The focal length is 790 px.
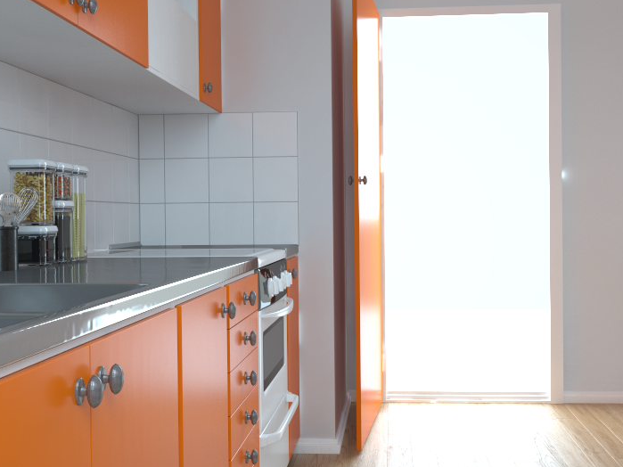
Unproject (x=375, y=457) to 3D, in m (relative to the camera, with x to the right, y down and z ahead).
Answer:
(0.26, 0.91, 3.20)

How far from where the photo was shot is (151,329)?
1.29m

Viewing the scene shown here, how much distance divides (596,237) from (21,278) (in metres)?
3.22

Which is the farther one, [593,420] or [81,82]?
[593,420]

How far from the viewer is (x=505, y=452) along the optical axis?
323 cm

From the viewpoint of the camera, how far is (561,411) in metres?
3.88

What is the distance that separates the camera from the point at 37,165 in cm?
194

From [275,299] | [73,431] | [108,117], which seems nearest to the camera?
[73,431]

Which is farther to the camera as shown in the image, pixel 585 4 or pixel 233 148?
pixel 585 4

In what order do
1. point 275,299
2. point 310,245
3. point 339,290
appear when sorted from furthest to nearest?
point 339,290 → point 310,245 → point 275,299

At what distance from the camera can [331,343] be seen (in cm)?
327

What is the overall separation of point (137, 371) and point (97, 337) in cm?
15

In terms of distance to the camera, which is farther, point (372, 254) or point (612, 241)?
point (612, 241)

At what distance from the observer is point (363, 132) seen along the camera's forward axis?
3.38 metres

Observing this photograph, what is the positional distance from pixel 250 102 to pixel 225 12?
39cm

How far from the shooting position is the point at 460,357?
37.4 feet

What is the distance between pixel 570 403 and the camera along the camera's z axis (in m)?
4.05

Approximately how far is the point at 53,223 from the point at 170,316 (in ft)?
2.48

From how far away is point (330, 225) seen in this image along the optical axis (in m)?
3.26

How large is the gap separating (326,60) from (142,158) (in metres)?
0.87

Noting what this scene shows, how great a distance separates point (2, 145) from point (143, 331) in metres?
1.17

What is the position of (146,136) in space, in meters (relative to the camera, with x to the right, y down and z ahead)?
(-0.69, -0.41, 3.33)

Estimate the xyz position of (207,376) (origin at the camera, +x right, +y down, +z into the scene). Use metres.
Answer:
(-0.22, 0.30, 1.66)
